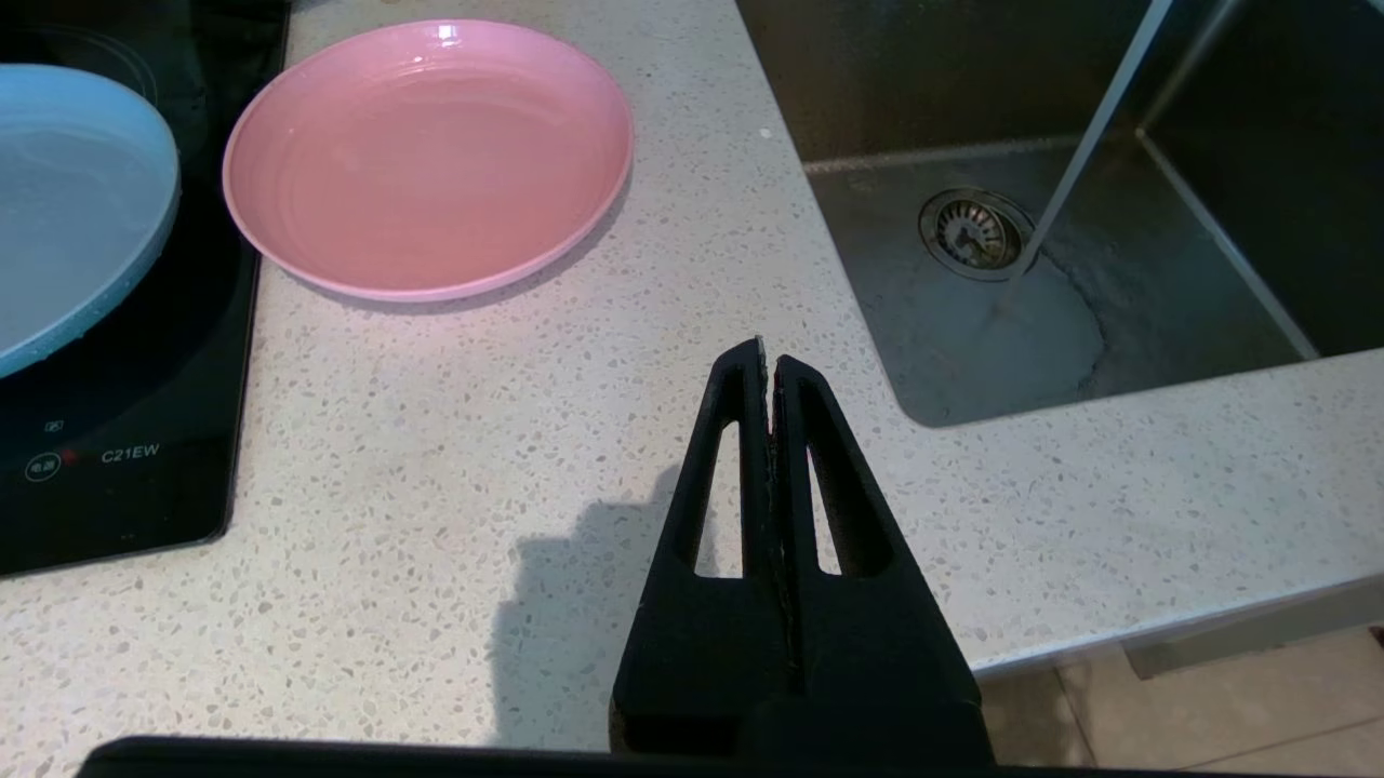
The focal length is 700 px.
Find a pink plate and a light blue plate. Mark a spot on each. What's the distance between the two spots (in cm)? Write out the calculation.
Pink plate: at (428, 158), depth ≈ 36.4 cm
Light blue plate: at (72, 206), depth ≈ 32.7 cm
Gap across the image ≈ 15.8 cm
Depth gap = 36.4 - 32.7 = 3.7 cm
Distance = √(gap across the image² + depth gap²) = √(15.8² + 3.7²) = 16.2 cm
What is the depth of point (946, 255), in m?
0.635
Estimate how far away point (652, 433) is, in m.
0.291
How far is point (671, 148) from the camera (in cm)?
37.2
